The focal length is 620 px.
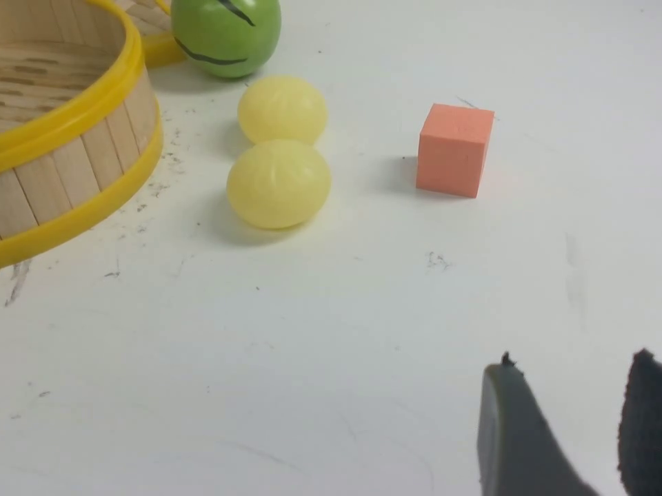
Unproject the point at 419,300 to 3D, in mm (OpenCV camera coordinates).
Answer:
(43, 25, 300)

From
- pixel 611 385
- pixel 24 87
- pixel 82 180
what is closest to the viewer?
pixel 611 385

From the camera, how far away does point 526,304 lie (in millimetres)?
297

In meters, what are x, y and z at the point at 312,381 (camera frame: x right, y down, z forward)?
(-0.008, 0.058, 0.268)

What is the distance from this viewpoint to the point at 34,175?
0.308 metres

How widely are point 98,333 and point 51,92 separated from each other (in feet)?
0.628

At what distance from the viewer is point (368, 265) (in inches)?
12.59

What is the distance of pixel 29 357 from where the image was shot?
0.928 ft

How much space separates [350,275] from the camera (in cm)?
31.4

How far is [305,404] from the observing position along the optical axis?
0.259 m

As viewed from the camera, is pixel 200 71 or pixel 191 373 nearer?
pixel 191 373

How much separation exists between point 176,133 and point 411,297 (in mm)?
208

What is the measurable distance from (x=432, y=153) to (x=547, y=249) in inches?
3.14

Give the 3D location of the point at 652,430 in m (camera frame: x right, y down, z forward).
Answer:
(0.052, 0.029, 0.101)

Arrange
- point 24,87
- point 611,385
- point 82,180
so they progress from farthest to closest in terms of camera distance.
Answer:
point 24,87 → point 82,180 → point 611,385

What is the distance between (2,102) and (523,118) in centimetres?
33.4

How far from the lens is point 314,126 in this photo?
381 millimetres

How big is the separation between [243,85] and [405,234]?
19.9 cm

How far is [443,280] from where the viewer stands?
310 mm

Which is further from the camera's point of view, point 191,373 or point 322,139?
point 322,139

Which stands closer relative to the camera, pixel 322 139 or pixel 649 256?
pixel 649 256

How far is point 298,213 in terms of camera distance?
1.067 ft

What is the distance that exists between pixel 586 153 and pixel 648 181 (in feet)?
0.132
